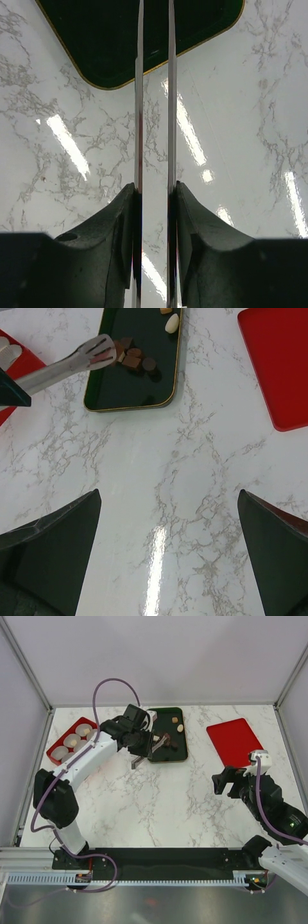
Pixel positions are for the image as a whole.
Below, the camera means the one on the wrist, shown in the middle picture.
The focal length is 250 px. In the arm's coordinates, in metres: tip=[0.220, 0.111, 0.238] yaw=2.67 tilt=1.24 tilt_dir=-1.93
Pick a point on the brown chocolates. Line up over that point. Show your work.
Brown chocolates: at (135, 359)
Going straight down, the gripper lands at: (218, 530)
Gap right in the image ≈ -0.130 m
Gap up in the image ≈ 0.317 m
Image right, in the arm's axes = (cos(yaw), sin(yaw)) = (cos(2.67), sin(2.67)) = (-0.891, 0.454)
Image up, in the arm's axes = (-sin(yaw), cos(yaw)) = (-0.454, -0.891)
Move = gap right × image right + gap up × image up = -0.130 × (-0.891, 0.454) + 0.317 × (-0.454, -0.891) = (-0.028, -0.341) m
New position = tip + move = (0.220, 0.111) + (-0.028, -0.341) = (0.192, -0.230) m
Distance to move = √((-0.028)² + (-0.341)²) = 0.342 m
Lined up before moving (within 0.02 m)? 0.342 ≥ 0.02, so no
